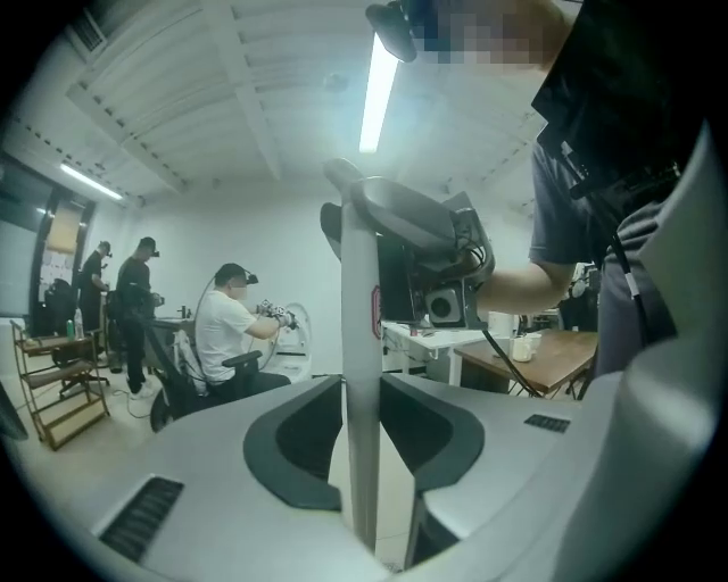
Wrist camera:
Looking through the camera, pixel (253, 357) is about 0.85 meters away.
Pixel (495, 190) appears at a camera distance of 2.40 meters.
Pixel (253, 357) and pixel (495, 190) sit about 4.09 meters from each other.
